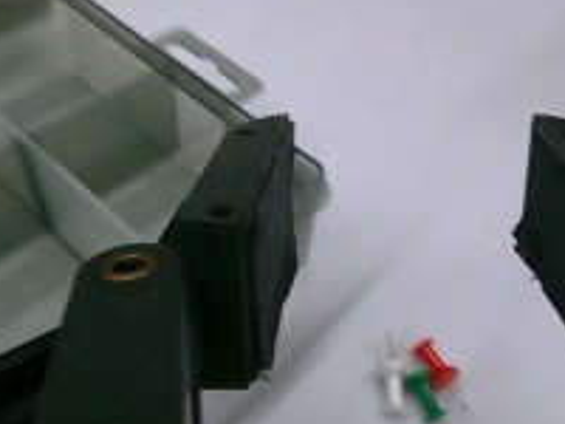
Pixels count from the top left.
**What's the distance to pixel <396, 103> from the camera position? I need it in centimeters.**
Approx. 24.6 centimeters.

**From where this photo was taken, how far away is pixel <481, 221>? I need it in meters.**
Approx. 0.208 meters.

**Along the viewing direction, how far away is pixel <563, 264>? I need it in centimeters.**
Approx. 8.7 centimeters.

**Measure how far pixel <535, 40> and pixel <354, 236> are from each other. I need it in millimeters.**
Approx. 158 millimeters.

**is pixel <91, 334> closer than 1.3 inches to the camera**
No.

